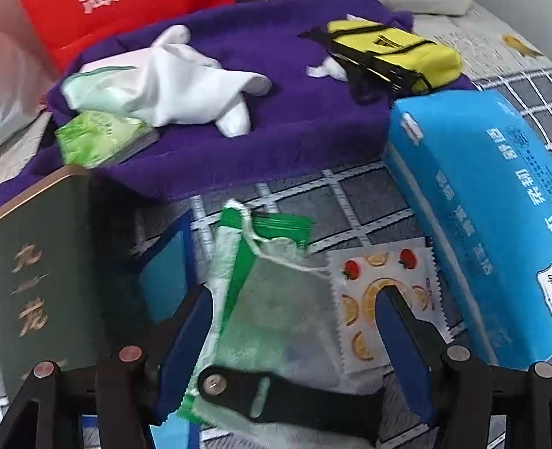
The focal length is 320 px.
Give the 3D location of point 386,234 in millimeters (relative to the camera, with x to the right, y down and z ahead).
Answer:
(66, 7, 181)

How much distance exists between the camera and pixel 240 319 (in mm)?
161

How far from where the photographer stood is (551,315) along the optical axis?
0.094 metres

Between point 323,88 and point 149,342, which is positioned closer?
point 149,342

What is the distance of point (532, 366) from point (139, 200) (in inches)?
8.36

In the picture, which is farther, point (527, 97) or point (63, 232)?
point (527, 97)

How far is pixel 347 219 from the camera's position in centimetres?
18.7

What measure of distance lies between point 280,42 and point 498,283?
11.23 inches

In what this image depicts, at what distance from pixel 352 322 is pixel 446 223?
7.0cm

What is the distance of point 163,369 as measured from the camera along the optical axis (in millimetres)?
72

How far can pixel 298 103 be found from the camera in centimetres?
22.9

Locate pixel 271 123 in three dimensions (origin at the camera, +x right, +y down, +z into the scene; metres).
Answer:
(-0.004, -0.072, 0.220)

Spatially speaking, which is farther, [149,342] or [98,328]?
[98,328]

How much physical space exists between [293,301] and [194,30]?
28.5 cm

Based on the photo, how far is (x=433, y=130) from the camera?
0.144 m

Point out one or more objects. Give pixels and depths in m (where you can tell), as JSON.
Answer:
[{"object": "green packet", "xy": [247, 243], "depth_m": 0.180}, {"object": "mesh drawstring pouch", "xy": [278, 305]}, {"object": "dark green book", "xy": [41, 269], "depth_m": 0.118}]

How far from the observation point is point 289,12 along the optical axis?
0.280 metres

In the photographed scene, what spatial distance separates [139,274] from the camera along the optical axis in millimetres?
179
